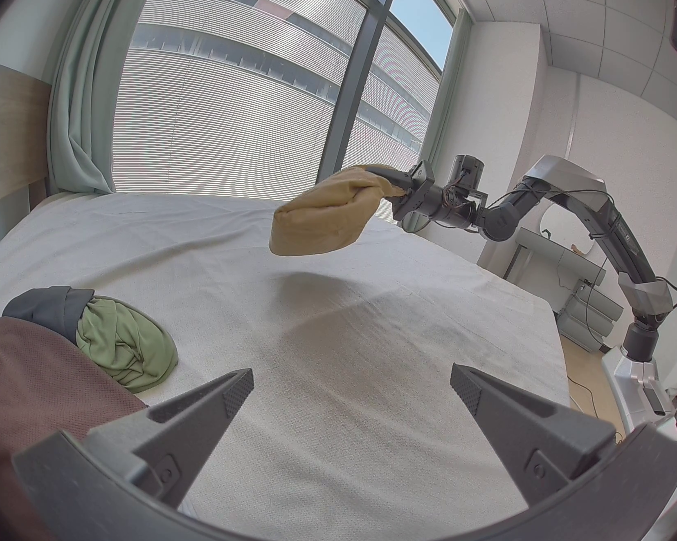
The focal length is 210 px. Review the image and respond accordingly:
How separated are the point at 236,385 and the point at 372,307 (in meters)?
0.351

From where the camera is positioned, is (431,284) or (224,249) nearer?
(224,249)

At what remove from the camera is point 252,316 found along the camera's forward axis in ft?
1.003

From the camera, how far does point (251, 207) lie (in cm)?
88.4

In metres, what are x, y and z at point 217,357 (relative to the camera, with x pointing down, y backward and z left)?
(0.106, -0.228, 0.147)

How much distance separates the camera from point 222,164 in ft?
3.219

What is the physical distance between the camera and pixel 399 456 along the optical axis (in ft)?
0.564

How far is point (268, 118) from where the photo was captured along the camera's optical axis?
39.90 inches

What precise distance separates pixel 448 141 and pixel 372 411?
7.471ft

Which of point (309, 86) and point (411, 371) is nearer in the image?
point (411, 371)

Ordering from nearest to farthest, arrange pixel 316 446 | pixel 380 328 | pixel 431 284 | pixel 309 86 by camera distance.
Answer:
pixel 316 446
pixel 380 328
pixel 431 284
pixel 309 86

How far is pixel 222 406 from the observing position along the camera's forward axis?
70 millimetres

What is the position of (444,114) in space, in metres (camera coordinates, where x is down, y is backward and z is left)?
(-1.483, -1.574, -0.999)

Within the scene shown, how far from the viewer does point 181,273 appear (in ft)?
1.108

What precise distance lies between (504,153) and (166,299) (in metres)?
2.330

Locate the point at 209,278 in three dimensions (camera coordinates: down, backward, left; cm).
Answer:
(1.6, -35.2, 23.5)

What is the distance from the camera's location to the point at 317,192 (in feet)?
0.895

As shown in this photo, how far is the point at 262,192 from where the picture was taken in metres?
1.226

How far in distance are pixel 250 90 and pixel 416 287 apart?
1.259 metres

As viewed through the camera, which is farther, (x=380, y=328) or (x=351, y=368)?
(x=380, y=328)

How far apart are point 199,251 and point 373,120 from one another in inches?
61.11

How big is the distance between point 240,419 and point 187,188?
1.156m

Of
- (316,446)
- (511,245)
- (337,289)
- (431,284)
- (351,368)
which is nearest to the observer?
(316,446)
